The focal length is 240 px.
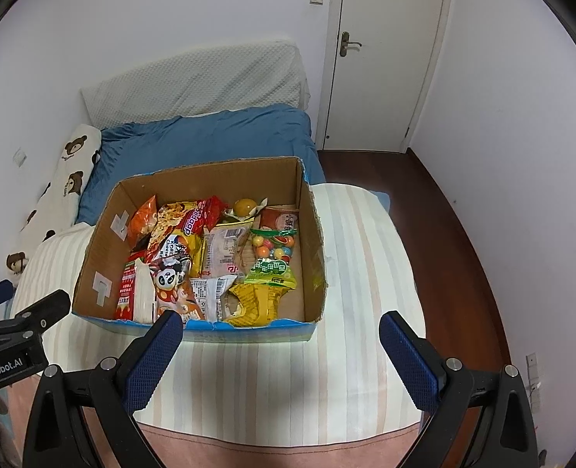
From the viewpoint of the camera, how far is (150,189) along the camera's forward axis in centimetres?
38.3

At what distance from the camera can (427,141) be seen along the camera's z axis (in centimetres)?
163.4

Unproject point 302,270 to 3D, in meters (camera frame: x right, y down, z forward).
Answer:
(0.023, 0.056, 0.369)

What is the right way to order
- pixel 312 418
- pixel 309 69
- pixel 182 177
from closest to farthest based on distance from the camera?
1. pixel 312 418
2. pixel 182 177
3. pixel 309 69

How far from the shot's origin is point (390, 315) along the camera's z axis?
0.098m

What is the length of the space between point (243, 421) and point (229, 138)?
1.214 meters

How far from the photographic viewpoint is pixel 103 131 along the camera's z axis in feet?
3.901

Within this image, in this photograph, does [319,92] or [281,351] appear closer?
[281,351]

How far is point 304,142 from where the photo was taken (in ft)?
3.796

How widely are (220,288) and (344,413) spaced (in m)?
0.250

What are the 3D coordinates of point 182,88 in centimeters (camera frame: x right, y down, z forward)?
(-65.3, -92.9, 120.6)

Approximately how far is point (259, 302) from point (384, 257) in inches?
8.55

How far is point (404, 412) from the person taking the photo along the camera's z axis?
24.6cm

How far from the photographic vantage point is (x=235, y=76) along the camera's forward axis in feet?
3.986

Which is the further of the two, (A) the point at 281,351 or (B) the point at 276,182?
(B) the point at 276,182

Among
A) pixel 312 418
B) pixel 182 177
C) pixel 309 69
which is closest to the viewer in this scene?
pixel 312 418

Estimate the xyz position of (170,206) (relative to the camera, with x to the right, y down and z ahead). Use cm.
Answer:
(-22.1, -5.4, 41.2)

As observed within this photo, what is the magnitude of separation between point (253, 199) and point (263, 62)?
4.000ft

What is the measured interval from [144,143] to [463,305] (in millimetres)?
2169

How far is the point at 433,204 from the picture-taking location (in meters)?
1.588

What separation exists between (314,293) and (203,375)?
7.74 inches

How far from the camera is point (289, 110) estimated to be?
4.401 feet

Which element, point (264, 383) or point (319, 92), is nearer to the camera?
point (264, 383)
